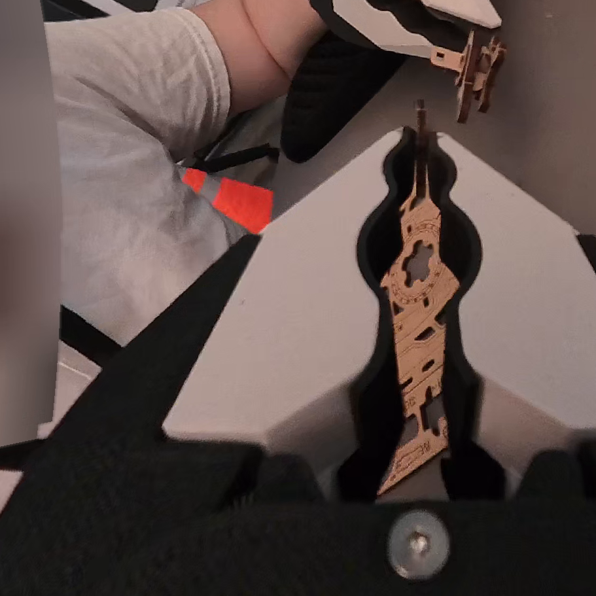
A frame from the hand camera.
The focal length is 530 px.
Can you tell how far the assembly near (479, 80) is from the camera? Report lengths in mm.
160 mm

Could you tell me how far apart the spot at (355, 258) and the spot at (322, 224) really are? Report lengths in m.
0.012 m

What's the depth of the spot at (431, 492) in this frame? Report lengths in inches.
8.1 in

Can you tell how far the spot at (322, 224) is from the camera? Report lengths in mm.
99 mm

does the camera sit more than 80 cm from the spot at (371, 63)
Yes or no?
No

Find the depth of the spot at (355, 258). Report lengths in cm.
9.1 cm

